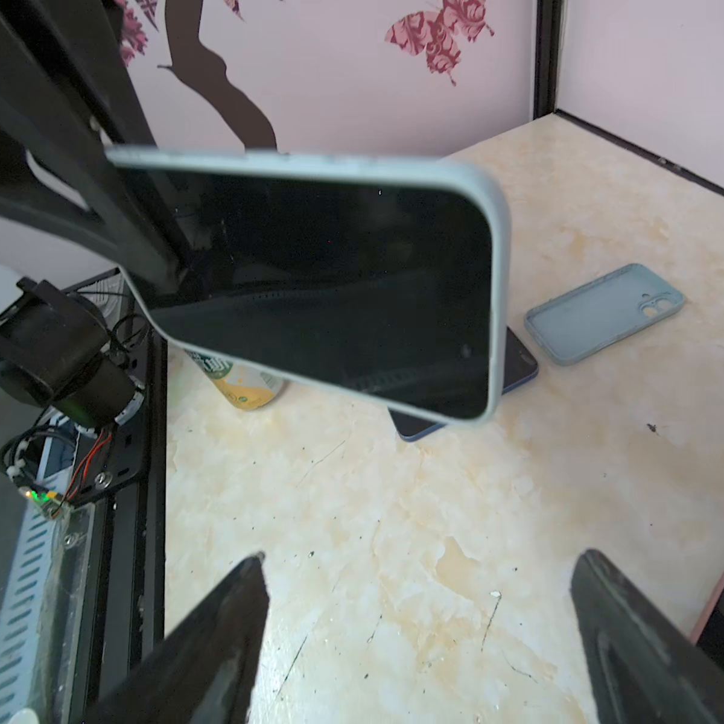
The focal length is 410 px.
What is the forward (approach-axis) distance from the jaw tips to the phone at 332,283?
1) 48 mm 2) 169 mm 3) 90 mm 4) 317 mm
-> 1
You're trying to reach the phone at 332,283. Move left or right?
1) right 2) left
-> 2
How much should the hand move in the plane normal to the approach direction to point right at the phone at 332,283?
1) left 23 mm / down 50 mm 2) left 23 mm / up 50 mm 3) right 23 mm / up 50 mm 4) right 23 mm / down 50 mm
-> 2
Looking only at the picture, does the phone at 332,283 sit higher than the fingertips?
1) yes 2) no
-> 1
